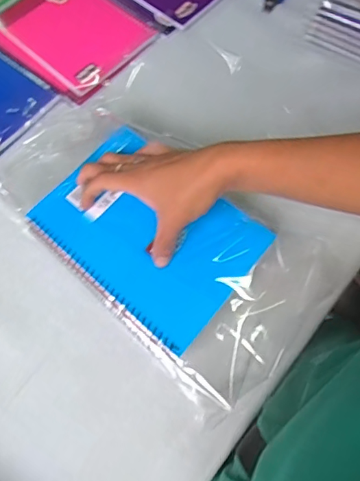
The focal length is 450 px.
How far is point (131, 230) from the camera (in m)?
0.421
